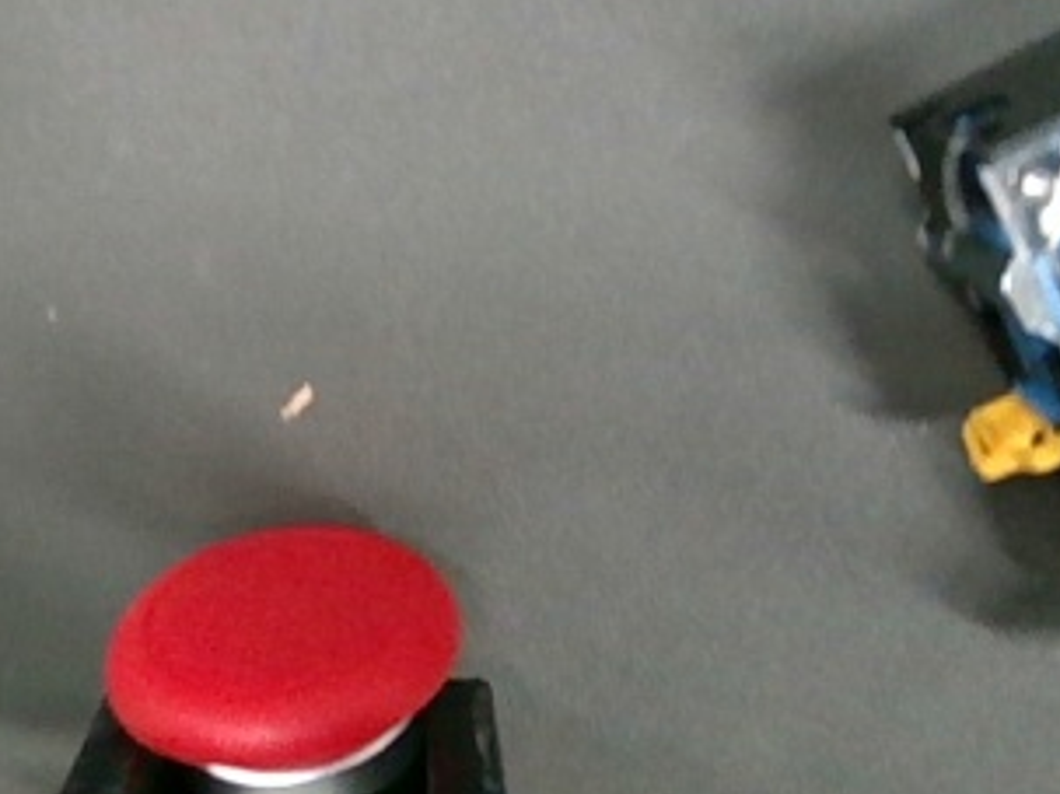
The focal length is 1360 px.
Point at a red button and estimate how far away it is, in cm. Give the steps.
Location: (281, 648)
Edge pixels: (108, 665), (460, 635)
Size in the image = √((460 − 108)² + (665 − 635)²) = 353 px
Physical size ≈ 3.6 cm
Depth = focal length × physical size ÷ size in the image = 1360 × 3.6 ÷ 353 = 13.9 cm
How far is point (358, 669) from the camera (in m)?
0.135
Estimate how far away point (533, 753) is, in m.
0.174
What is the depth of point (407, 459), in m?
0.162
